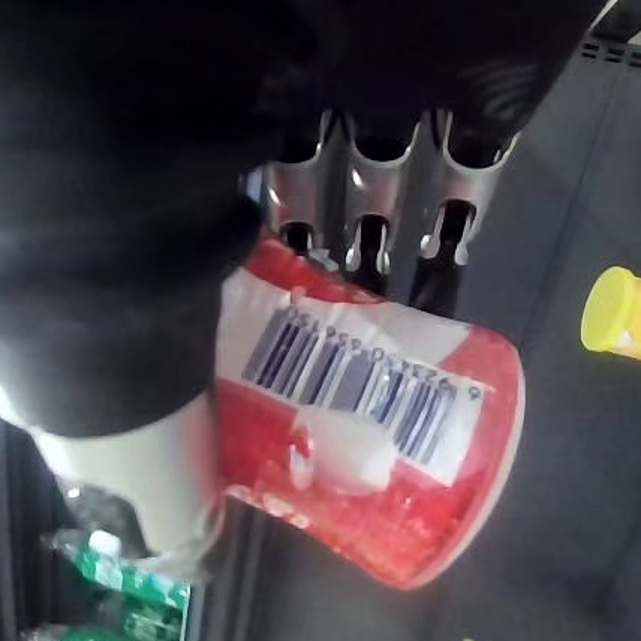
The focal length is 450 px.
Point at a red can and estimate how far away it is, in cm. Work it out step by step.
Position in the image: (370, 412)
Opposite edges: (303, 528), (398, 305)
Size in the image = sqrt((398 - 303)**2 + (528 - 305)**2) = 242 px
Physical size ~ 5.1 cm
Distance = focal length * physical size / size in the image = 450 * 5.1 / 242 = 9.5 cm
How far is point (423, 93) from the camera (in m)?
0.077
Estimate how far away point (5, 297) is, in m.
0.050
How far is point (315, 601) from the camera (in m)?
0.692
